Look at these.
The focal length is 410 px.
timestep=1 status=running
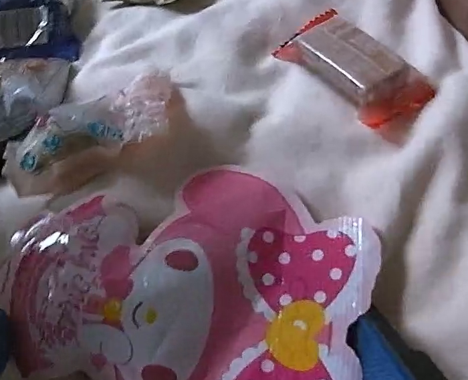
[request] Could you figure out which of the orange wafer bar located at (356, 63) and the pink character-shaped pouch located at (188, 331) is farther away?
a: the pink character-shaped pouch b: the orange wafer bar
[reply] b
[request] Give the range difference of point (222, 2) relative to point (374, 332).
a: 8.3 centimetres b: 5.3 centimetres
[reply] a
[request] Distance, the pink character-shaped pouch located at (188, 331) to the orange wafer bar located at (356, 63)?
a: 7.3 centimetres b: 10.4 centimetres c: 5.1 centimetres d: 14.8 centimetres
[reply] b
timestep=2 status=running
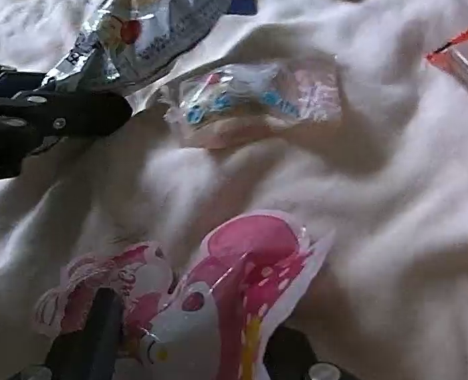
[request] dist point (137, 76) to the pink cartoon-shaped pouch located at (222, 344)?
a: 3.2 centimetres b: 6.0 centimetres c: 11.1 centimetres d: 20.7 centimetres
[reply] c
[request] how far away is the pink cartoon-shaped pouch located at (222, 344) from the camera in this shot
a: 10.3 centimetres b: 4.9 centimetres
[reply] a
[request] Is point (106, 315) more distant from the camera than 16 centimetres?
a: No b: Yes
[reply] a
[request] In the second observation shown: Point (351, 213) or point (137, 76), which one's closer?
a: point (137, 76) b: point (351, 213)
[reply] b
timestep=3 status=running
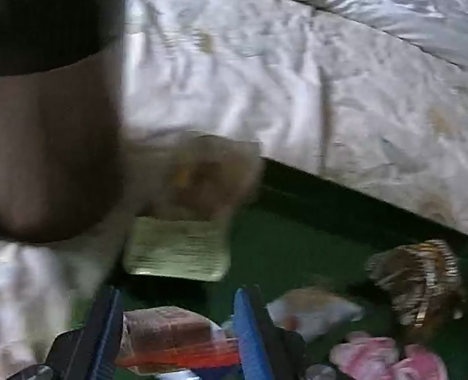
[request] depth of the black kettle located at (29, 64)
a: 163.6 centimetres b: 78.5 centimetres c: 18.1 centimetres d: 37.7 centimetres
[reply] c
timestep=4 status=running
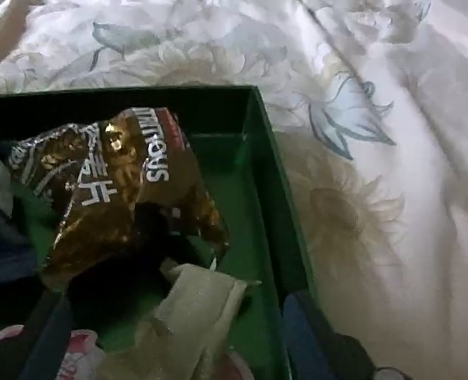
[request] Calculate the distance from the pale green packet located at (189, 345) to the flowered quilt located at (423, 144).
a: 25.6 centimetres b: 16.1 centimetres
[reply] b
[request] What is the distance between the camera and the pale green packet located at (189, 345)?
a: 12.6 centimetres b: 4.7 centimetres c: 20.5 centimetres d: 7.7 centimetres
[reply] a
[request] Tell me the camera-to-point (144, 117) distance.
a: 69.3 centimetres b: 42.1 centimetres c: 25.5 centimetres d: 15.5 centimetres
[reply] d
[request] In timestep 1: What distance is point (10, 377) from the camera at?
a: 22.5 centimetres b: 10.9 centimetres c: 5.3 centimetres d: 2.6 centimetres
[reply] b
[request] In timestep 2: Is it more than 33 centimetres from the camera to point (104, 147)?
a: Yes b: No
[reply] b
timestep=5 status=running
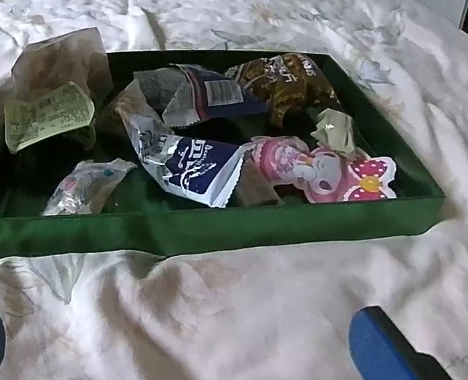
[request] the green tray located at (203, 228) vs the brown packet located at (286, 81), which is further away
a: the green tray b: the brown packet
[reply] b
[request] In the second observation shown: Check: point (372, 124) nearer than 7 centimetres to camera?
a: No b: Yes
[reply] a
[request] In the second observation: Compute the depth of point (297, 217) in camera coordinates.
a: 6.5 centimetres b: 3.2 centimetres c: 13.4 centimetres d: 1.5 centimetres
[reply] c
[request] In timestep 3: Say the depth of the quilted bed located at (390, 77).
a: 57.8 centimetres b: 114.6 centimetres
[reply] a
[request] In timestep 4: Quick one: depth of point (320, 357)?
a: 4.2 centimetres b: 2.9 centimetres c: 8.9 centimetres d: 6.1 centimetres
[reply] c
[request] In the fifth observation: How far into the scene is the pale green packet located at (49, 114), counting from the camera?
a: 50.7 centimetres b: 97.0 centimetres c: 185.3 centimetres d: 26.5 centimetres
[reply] d
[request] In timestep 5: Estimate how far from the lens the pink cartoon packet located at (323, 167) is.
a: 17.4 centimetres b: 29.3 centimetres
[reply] b
